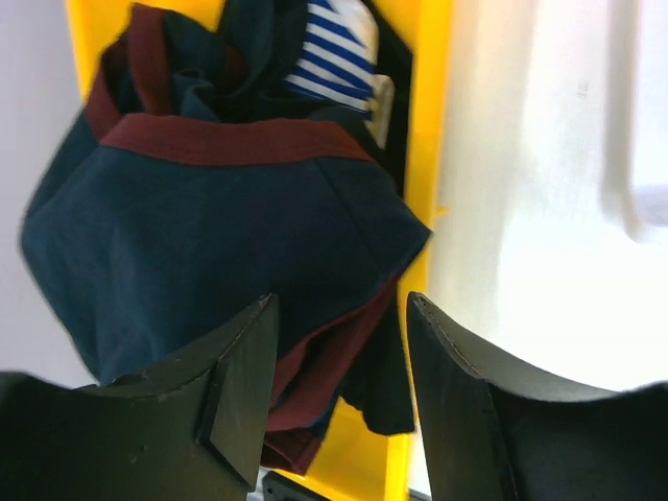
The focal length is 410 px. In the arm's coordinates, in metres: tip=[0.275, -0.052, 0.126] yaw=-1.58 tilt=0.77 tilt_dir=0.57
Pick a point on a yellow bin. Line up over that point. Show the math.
Yellow bin: pixel (360, 464)
Spot straight below the gripper: (347, 299)
Gap right in the picture ≈ -0.031 m (as if seen from straight overhead; perspective puts the point's pixel right of the landing spot)
Gap up in the picture ≈ -0.148 m
Picture right, in the arm's axes = (cos(yaw), sin(yaw)) = (cos(-1.58), sin(-1.58)) = (-0.009, -1.000)
Picture up, in the arm's axes = (-sin(yaw), cos(yaw)) = (1.000, -0.009)
Move = gap right × picture right + gap up × picture up = -0.031 × (-0.009, -1.000) + (-0.148) × (1.000, -0.009) = (-0.148, 0.032) m
Goal = tip + move = (0.275, -0.052) + (-0.148, 0.032) = (0.127, -0.020) m
Length of the move = √((-0.148)² + 0.032²) = 0.151 m
Lined up before the move (within 0.02 m)? 0.151 ≥ 0.02, so no
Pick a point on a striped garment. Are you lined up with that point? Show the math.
Striped garment: pixel (335, 68)
Spot straight below the gripper: (347, 299)
Gap right in the picture ≈ -0.050 m
Gap up in the picture ≈ 0.098 m
Picture right, in the arm's axes = (cos(yaw), sin(yaw)) = (cos(-1.58), sin(-1.58)) = (-0.009, -1.000)
Picture up, in the arm's axes = (-sin(yaw), cos(yaw)) = (1.000, -0.009)
Move = gap right × picture right + gap up × picture up = -0.050 × (-0.009, -1.000) + 0.098 × (1.000, -0.009) = (0.098, 0.049) m
Goal = tip + move = (0.275, -0.052) + (0.098, 0.049) = (0.373, -0.003) m
Length of the move = √(0.098² + 0.049²) = 0.110 m
Lined up (within 0.02 m)? 0.110 ≥ 0.02, so no
